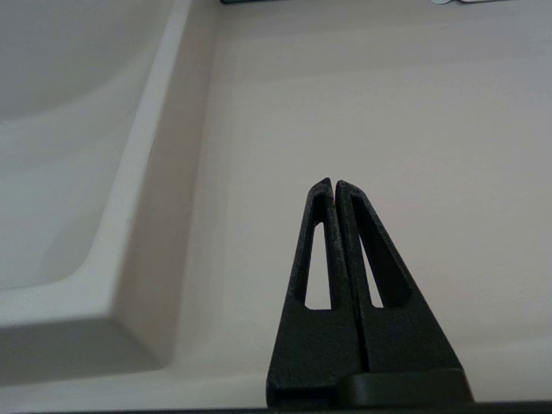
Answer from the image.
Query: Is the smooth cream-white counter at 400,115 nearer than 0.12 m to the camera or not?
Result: no
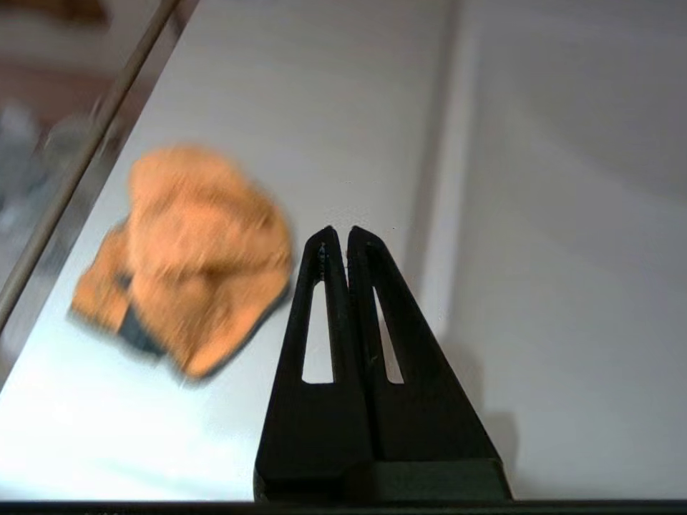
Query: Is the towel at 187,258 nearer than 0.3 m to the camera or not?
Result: yes
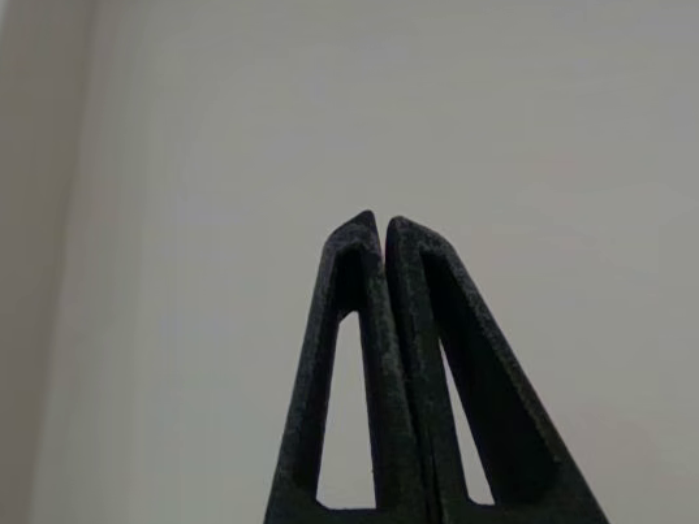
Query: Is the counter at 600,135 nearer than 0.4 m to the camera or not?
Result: yes
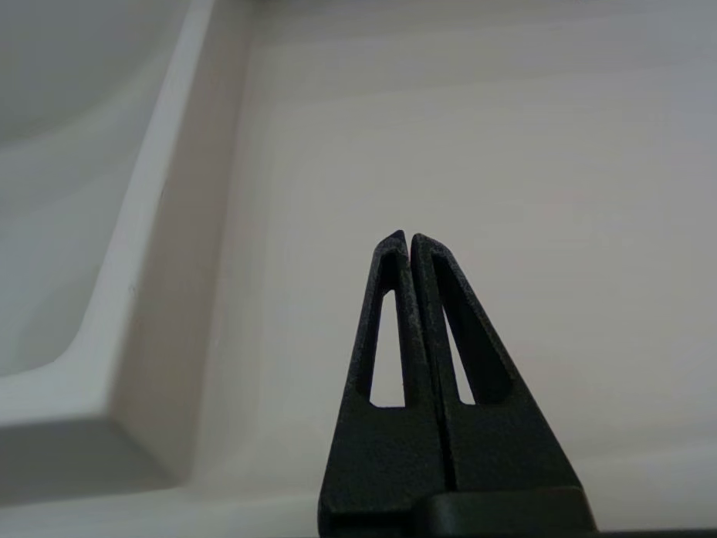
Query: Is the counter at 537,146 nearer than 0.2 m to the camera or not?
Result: no
